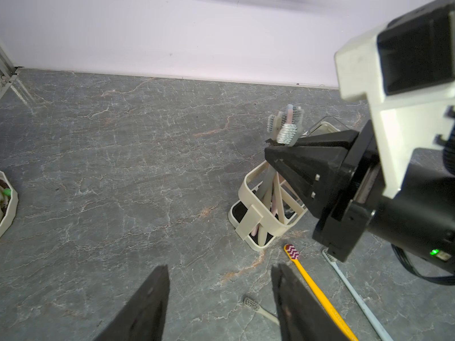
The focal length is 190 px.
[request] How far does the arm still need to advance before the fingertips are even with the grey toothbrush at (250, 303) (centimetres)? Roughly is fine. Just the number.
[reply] 10
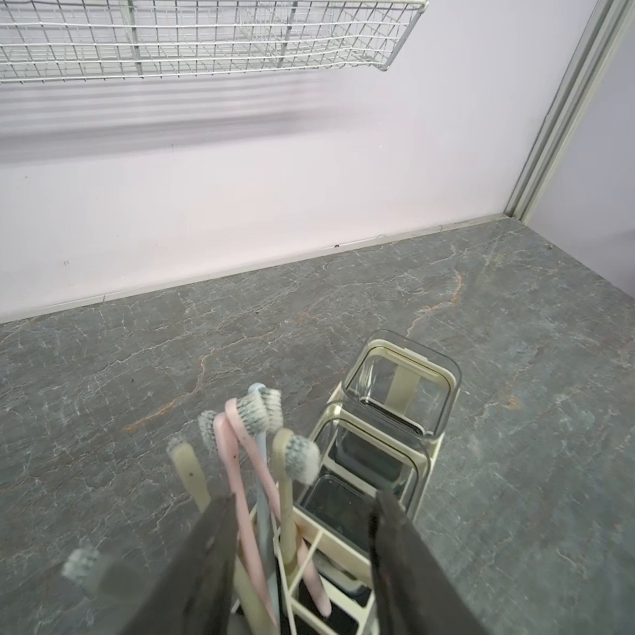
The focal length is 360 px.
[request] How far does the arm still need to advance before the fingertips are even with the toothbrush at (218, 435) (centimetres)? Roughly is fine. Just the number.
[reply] 6
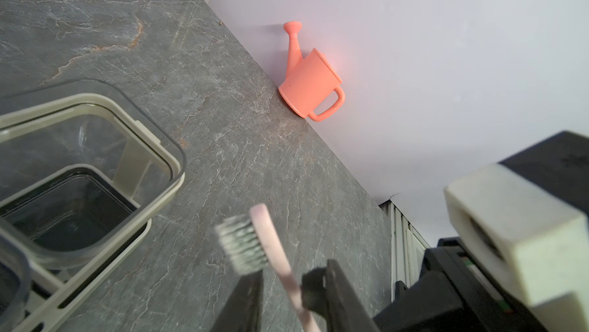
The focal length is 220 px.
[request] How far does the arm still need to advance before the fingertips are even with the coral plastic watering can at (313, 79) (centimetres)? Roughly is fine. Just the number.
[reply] 43
